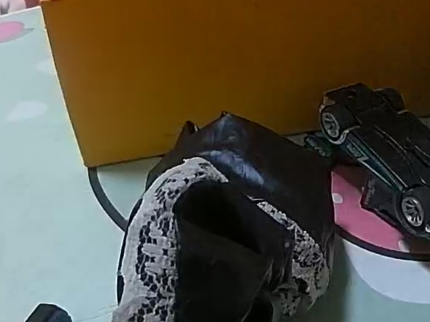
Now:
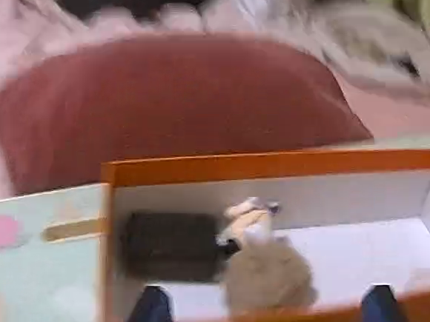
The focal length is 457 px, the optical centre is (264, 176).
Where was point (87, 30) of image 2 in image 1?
out of view
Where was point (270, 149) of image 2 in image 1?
out of view
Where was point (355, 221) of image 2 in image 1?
out of view
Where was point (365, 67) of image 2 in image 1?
out of view
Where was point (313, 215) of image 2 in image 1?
out of view
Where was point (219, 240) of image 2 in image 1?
out of view
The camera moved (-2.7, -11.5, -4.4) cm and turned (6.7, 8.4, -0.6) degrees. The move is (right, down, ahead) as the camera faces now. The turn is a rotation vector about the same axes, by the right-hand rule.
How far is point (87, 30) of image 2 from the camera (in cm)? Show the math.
Match in image 1: out of view, so can't triangulate
Depth by eye: about 87.7 cm
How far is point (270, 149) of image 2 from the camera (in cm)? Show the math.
Match in image 1: out of view, so can't triangulate
Depth by eye: about 40.6 cm
